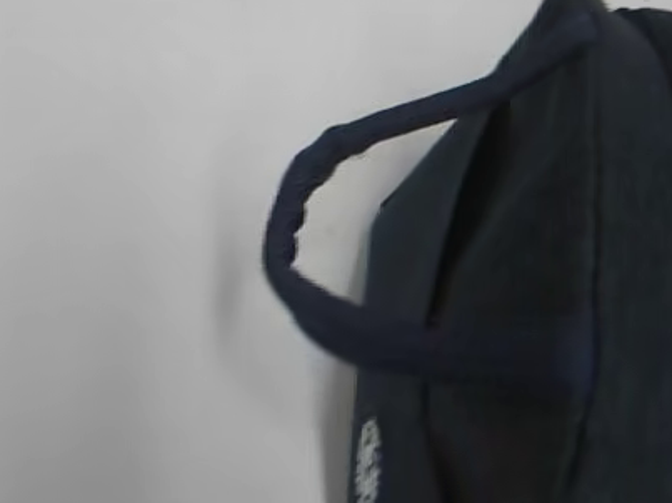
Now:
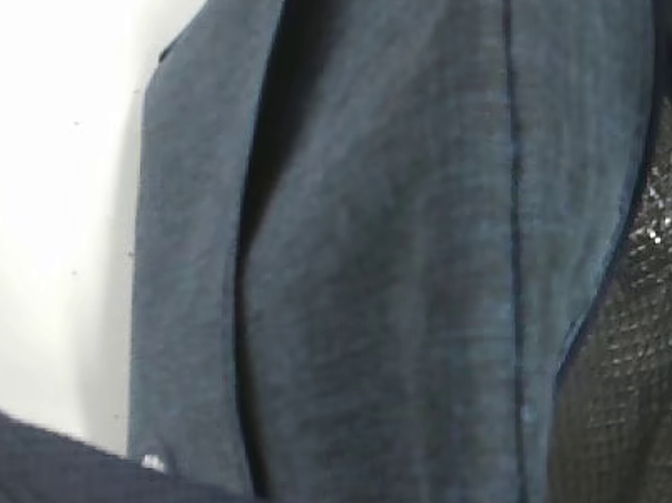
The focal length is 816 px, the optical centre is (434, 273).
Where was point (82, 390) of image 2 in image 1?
[315, 374]
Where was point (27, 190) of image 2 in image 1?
[307, 234]
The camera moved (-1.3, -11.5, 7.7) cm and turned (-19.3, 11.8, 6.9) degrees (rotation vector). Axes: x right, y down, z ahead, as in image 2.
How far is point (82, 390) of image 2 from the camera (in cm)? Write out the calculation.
Same point in image 1: (315, 374)
Lens distortion: small
Without the rotation = (315, 374) rotated by (19.3, -11.8, -6.9) degrees = (128, 119)
Shift in y = 119 − 390 = -271 px
Pixels from centre = 119 − 273 = -154 px
Depth = (focal length × move down − pixels from centre × move ahead) ÷ shift = (816 × (-11.5) − (-154) × 7.7) ÷ (-271) = (-9384 − (-1185.8)) ÷ (-271) = -8198.2 ÷ (-271) = 30.3 cm
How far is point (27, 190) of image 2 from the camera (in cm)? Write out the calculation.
Same point in image 1: (307, 234)
Lens distortion: small
Without the rotation = (307, 234) rotated by (19.3, -11.8, -6.9) degrees = (85, -39)
Shift in y = -39 − 190 = -229 px
Pixels from centre = -39 − 273 = -312 px
Depth = (focal length × move down − pixels from centre × move ahead) ÷ shift = (816 × (-11.5) − (-312) × 7.7) ÷ (-229) = (-9384 − (-2402.4)) ÷ (-229) = -6981.6 ÷ (-229) = 30.5 cm
